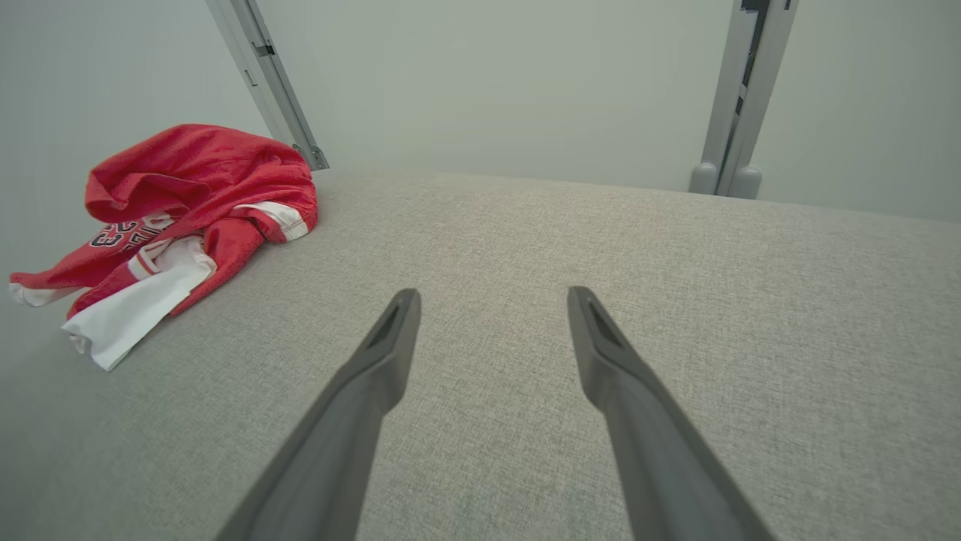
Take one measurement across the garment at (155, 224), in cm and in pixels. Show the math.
Actual size ~ 13.2 cm
Opposite edges: (109, 157), (205, 297)
Apparent size = sqrt((205 - 109)**2 + (297 - 157)**2) = 170 px
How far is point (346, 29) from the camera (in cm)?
79.2
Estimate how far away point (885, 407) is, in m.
0.169
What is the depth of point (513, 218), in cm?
35.0
